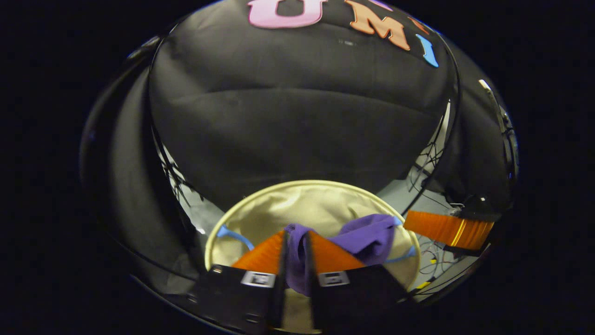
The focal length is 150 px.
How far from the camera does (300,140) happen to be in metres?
0.471

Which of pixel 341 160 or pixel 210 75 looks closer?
pixel 210 75

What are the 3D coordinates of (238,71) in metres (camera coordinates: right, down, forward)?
(-0.163, -0.309, 0.302)

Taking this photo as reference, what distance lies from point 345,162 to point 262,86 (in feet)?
1.418

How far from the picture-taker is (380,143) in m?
0.532

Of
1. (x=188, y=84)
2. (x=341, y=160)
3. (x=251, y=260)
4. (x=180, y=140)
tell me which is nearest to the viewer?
(x=251, y=260)

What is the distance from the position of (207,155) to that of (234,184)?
165mm

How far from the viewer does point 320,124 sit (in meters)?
0.452

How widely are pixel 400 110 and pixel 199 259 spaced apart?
1.148 m

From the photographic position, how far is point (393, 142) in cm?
53.0

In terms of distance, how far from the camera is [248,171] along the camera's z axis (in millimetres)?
498

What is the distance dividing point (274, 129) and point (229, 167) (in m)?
0.213

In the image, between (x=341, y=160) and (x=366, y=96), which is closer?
(x=366, y=96)

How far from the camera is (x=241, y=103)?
0.362m

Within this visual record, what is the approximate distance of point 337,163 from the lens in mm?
565

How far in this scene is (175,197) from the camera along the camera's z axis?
42.4 cm

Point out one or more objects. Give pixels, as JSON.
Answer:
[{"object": "cream round laundry hamper", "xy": [320, 183]}, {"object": "purple garment", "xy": [367, 237]}]

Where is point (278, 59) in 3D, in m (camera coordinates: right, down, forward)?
(-0.053, -0.352, 0.306)
